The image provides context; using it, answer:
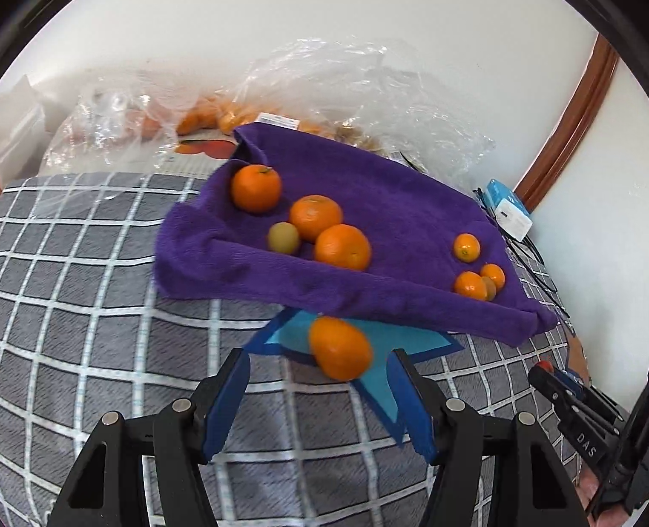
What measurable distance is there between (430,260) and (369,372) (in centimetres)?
14.1

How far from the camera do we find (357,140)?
33.5 cm

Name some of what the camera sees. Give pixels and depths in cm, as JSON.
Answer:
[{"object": "loose orange", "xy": [339, 349], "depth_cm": 13.4}]

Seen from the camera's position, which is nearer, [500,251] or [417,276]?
[417,276]

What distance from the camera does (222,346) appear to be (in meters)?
0.136

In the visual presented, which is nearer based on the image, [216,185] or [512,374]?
[216,185]

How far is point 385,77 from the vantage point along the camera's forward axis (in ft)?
1.083

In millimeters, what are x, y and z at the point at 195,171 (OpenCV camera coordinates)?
(-132, -98, 235)

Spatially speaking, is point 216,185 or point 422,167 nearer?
point 216,185

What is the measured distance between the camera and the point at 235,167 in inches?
7.71

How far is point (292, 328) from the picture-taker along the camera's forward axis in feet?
0.518

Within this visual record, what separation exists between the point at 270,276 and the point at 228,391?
0.255ft

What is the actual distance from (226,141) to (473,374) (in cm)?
37.1

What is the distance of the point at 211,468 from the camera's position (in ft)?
0.288

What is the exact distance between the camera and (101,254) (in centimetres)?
13.8

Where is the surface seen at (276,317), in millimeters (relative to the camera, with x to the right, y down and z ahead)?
(-30, 33, 158)

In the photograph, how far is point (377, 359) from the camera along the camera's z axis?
0.164 m

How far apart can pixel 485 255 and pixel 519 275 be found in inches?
4.24
